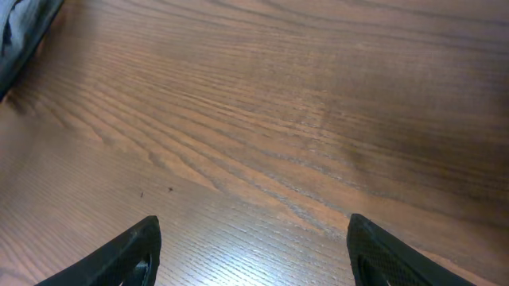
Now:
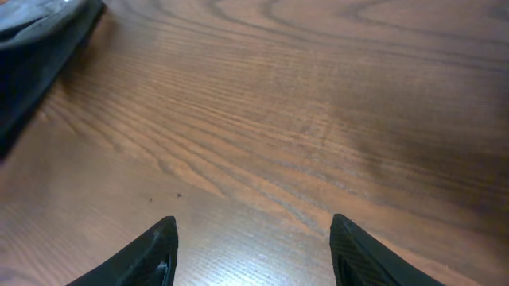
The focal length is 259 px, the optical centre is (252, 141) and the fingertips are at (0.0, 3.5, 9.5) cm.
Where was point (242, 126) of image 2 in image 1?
[236, 117]
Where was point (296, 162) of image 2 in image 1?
[291, 153]
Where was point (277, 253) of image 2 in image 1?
[273, 248]
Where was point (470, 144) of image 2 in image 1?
[474, 133]
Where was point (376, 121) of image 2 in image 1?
[376, 110]
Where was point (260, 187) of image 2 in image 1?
[254, 180]
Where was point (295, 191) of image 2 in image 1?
[291, 184]
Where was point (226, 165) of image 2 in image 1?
[219, 157]
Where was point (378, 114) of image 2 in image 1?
[377, 101]
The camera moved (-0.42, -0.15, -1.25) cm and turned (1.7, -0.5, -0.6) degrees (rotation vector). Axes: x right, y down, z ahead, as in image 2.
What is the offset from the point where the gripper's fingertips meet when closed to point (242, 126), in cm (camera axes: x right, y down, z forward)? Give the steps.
In image 1: (236, 117)
Lens distortion: small
Without the rotation = (236, 117) rotated by (-1.7, 0.5, 0.6) degrees = (239, 125)
Disparity in x = 239 - 242 = -3 px, too small to triangulate
Depth by eye ~ 29.5 cm
Right of the camera = (x - centre x) * depth / focal length = (242 - 252) * 29.5 / 259 = -1.1 cm
Down from the camera = (y - centre y) * depth / focal length = (126 - 141) * 29.5 / 259 = -1.7 cm
From the fingertips = (right, down, depth) - fingertips = (-1.1, -1.7, 29.5) - (0.0, 3.5, 9.5) = (-1.1, -5.2, 20.0) cm
Would closing now pinch that exact spot? no
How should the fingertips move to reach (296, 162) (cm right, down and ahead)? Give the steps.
In image 1: (291, 153)
Lens distortion: small
Without the rotation = (291, 153) rotated by (-1.7, 0.5, 0.6) degrees = (293, 161)
Disparity in x = 293 - 296 = -3 px, too small to triangulate
Depth by eye ~ 26.2 cm
Right of the camera = (x - centre x) * depth / focal length = (296 - 252) * 26.2 / 259 = 4.5 cm
Down from the camera = (y - centre y) * depth / focal length = (162 - 141) * 26.2 / 259 = 2.1 cm
From the fingertips = (right, down, depth) - fingertips = (4.5, 2.1, 26.2) - (0.0, 3.5, 9.5) = (4.5, -1.4, 16.7) cm
Would closing now pinch that exact spot? no
